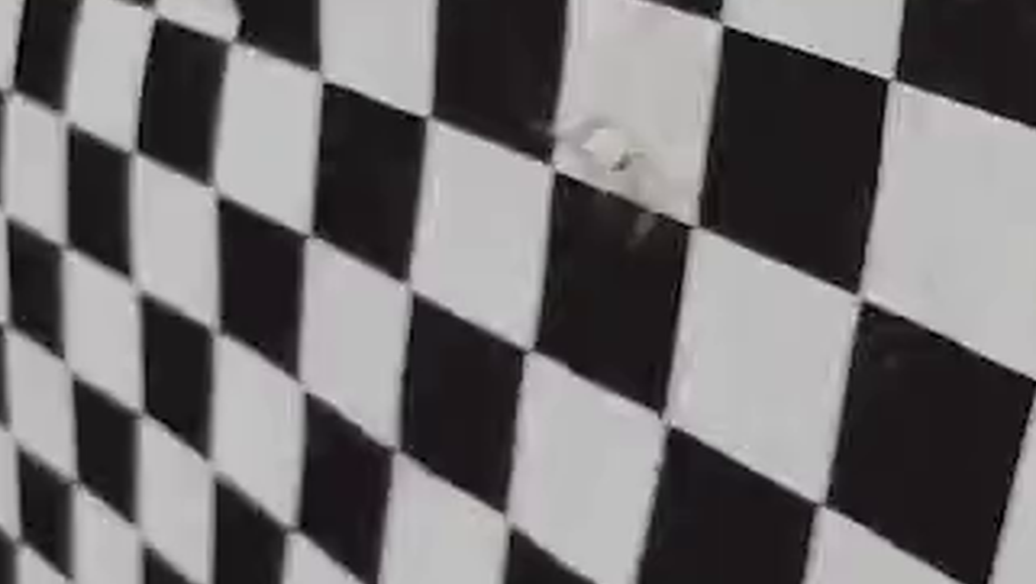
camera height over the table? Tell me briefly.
It's 12.4cm up.
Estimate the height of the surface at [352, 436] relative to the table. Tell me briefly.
It's 0.0cm up.
